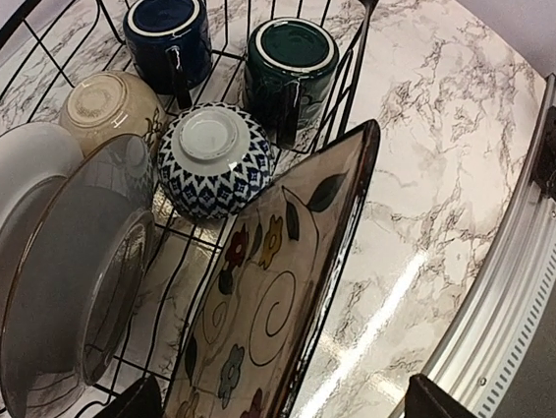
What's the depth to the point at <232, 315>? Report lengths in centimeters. Its depth is about 20.6 cm.
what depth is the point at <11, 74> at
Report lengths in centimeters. 35.3 cm, roughly.
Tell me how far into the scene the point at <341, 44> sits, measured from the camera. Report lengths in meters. Roughly 0.415 m from the viewpoint.
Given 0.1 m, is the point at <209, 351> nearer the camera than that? nope
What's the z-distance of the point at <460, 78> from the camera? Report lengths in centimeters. 43.2 cm from the camera.
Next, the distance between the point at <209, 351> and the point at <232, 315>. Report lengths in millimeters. That's roughly 37 mm.
